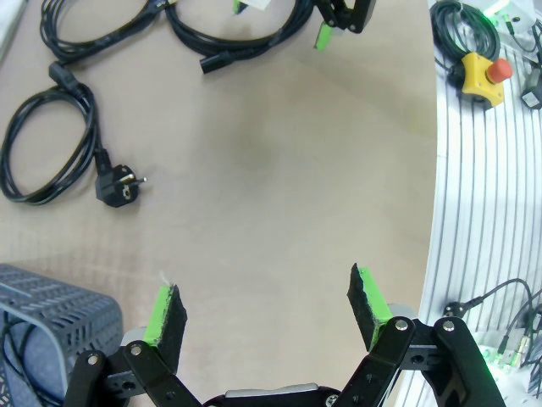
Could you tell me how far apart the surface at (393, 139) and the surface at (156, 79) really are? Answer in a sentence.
The 3D distance between the surface at (393, 139) and the surface at (156, 79) comes to 25.7 cm.

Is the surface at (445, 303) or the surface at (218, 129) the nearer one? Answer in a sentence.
Between the surface at (445, 303) and the surface at (218, 129), the one more in the foreground is the surface at (218, 129).

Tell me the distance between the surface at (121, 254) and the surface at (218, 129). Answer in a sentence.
In the real scene, the surface at (121, 254) and the surface at (218, 129) are separated by 15.8 cm, point to point.

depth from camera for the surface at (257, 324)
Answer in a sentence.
The range from the camera to the surface at (257, 324) is 28.4 cm.

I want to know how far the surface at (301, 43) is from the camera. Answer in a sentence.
The estimated depth of the surface at (301, 43) from the camera is 29.8 cm.

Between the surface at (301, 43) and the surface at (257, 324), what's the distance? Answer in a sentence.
The distance of the surface at (301, 43) from the surface at (257, 324) is about 29.3 cm.

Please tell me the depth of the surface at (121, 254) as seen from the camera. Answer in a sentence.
The surface at (121, 254) sits 28.2 cm from the camera.

